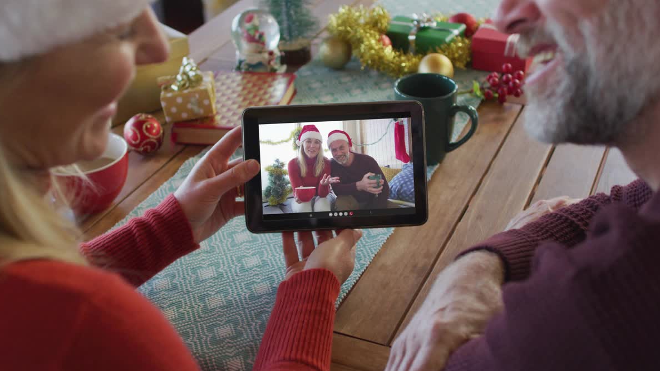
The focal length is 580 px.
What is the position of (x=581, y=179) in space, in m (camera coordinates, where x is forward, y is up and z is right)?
(1.10, 0.01, 0.47)

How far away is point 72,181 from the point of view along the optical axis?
1035 millimetres

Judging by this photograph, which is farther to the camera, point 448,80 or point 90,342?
point 448,80

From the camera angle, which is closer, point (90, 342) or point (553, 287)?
point (90, 342)

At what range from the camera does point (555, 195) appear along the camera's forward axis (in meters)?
1.05

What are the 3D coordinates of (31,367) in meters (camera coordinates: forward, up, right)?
(0.43, -0.14, -0.22)

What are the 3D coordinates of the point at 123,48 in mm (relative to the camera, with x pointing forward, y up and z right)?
(483, 114, -172)

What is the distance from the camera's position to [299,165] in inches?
35.4

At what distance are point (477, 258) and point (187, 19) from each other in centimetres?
281

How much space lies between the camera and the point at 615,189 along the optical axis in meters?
0.91

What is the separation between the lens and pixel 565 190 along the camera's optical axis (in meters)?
1.07

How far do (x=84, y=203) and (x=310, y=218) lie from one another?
440mm

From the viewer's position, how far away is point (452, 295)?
74 cm

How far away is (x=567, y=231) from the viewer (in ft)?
2.77

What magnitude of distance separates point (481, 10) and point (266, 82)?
77 cm

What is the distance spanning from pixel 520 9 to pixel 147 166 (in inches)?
31.7

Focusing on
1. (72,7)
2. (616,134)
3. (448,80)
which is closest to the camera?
(72,7)

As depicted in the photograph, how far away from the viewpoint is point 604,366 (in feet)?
1.61

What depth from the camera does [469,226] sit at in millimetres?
1001

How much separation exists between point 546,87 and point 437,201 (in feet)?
1.32

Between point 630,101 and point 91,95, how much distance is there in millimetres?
533

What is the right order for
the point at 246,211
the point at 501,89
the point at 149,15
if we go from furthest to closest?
the point at 501,89 > the point at 246,211 > the point at 149,15

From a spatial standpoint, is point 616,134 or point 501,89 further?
point 501,89
